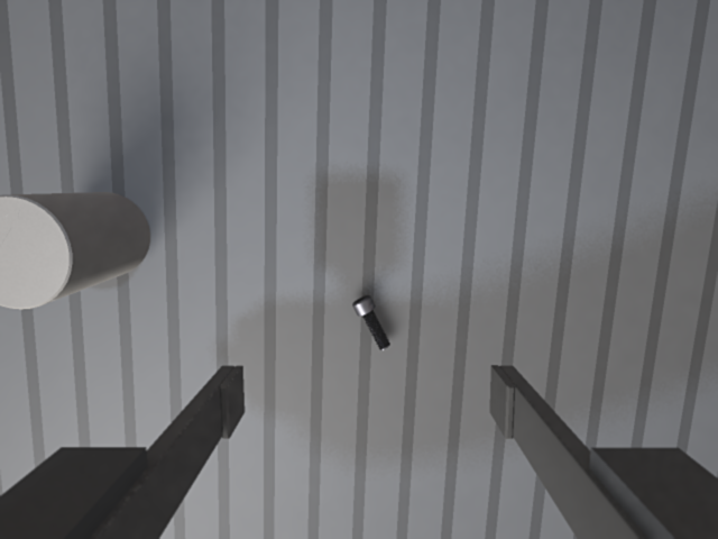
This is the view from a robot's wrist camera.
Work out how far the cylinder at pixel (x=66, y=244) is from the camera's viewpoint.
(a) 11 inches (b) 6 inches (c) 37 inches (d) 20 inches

b

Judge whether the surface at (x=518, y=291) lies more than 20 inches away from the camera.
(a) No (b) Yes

a

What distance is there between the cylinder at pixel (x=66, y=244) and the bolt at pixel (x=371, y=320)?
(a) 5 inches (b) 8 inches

a

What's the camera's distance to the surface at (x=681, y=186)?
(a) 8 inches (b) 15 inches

a

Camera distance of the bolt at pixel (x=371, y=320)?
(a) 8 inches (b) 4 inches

a

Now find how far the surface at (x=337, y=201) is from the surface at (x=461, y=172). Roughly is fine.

2 inches

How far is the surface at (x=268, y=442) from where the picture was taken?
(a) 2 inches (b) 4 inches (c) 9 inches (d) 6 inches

c

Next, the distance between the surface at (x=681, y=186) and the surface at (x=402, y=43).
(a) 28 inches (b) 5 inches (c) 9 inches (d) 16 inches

b

